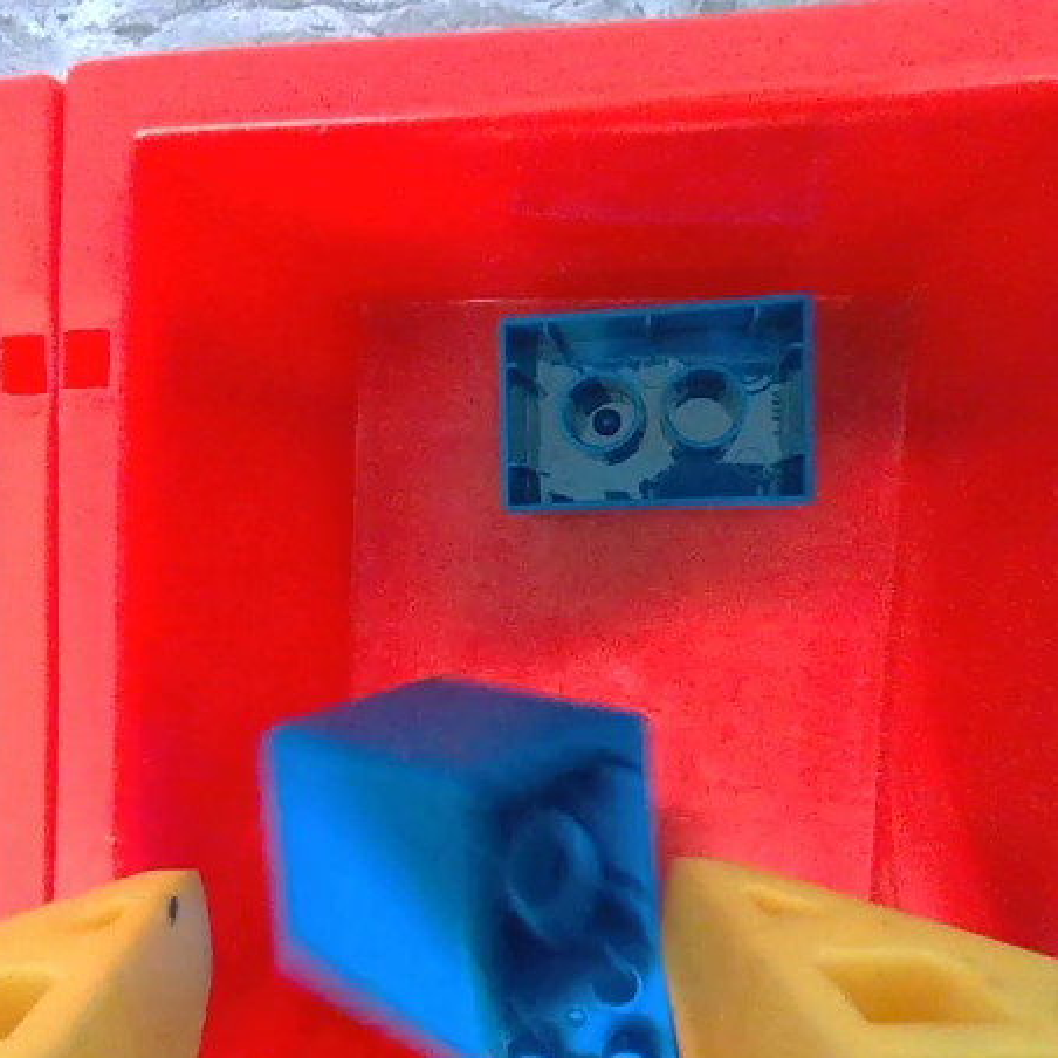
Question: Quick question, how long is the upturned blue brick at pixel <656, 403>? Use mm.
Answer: Estimated 46mm.

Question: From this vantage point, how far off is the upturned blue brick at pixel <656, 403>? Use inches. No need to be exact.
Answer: Depth: 6in.

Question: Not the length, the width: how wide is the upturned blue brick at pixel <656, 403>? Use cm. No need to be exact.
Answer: That'd be about 3cm.

